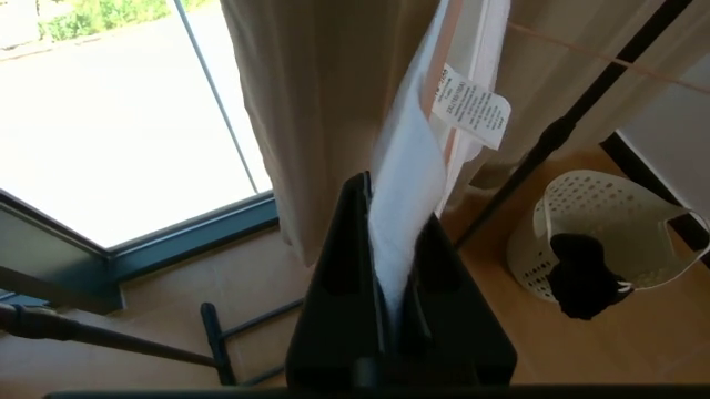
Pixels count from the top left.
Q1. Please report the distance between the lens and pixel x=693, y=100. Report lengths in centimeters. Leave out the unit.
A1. 121.0

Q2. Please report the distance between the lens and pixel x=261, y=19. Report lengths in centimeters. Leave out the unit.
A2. 42.5

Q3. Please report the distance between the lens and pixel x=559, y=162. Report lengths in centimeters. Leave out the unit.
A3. 154.3

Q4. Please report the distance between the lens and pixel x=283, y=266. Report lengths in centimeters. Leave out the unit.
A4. 127.7

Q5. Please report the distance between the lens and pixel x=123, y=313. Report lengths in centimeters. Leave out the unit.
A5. 117.2

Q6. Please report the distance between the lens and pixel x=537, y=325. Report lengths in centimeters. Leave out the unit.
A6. 120.1

